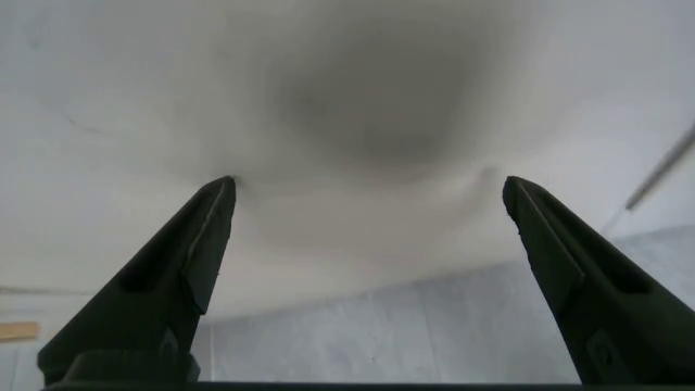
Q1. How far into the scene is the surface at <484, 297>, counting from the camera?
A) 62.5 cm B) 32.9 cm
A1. A

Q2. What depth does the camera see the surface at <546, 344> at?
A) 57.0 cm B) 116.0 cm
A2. A

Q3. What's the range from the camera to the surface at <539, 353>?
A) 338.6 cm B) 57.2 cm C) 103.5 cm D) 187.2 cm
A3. B

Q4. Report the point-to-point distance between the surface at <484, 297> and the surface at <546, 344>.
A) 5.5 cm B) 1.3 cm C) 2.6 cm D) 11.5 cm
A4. D

